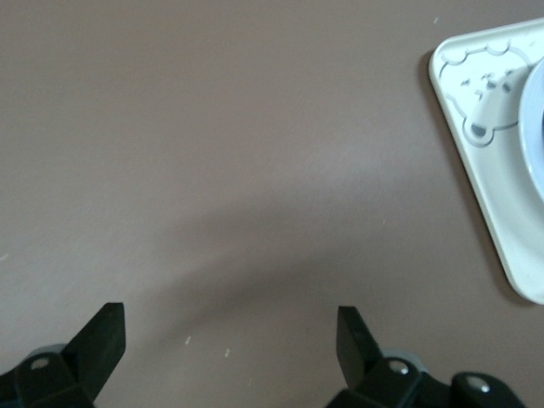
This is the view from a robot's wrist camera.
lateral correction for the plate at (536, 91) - right
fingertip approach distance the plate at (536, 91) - 0.18 m
